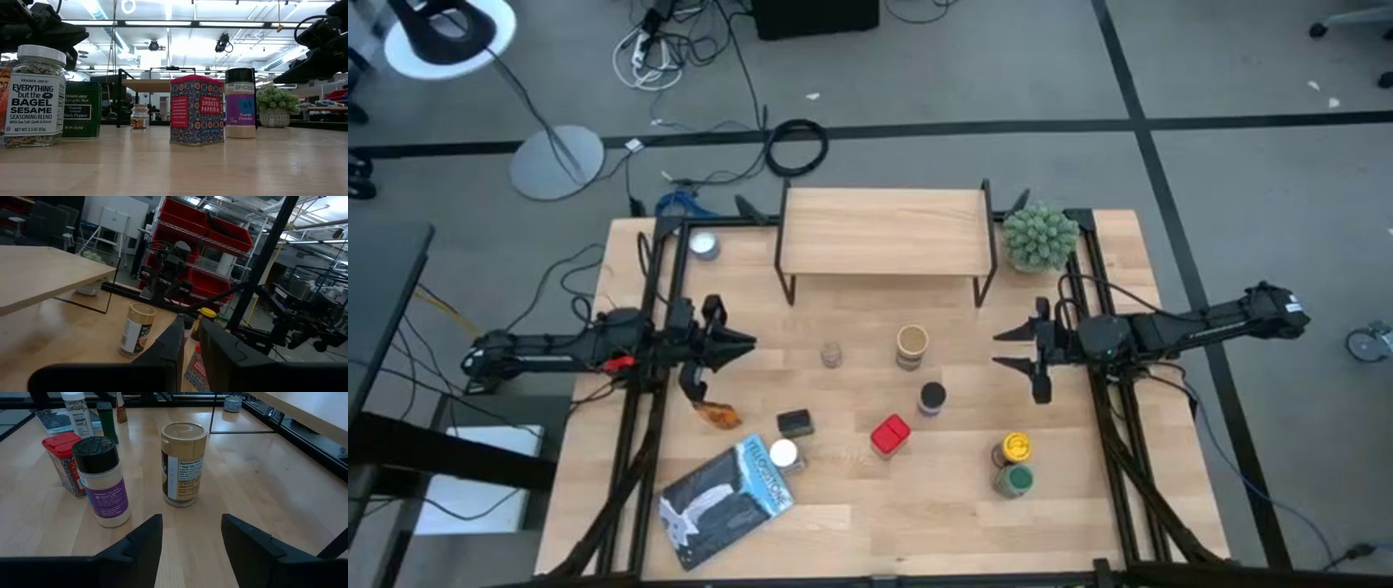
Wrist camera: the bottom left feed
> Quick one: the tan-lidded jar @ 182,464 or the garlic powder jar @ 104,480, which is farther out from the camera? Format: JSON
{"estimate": "tan-lidded jar"}
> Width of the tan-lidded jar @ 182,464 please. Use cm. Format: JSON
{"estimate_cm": 6}
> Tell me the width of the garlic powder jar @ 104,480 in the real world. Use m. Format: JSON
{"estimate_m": 0.04}
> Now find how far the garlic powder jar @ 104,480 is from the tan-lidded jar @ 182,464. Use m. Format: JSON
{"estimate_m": 0.10}
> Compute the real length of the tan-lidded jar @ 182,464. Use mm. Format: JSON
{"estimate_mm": 121}
